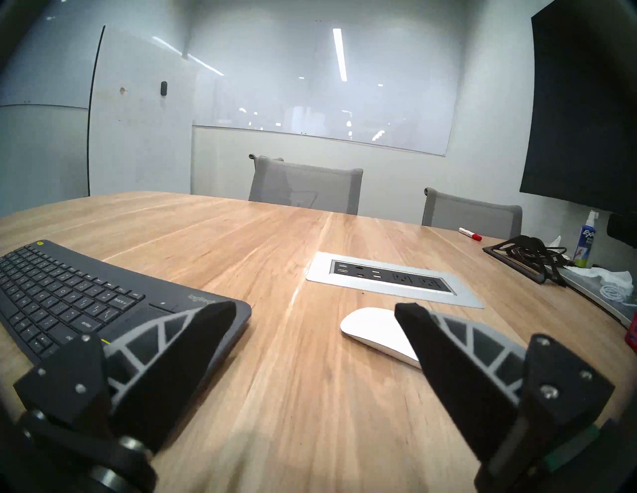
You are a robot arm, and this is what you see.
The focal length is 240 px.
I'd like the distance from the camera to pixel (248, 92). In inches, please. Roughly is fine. 98 inches
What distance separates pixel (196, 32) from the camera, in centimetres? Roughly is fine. 237 centimetres
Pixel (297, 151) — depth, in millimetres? 2585 millimetres
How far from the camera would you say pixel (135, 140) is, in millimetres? 1808 millimetres
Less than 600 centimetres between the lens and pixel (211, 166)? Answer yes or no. yes
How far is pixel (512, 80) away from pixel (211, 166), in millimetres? 2943 millimetres
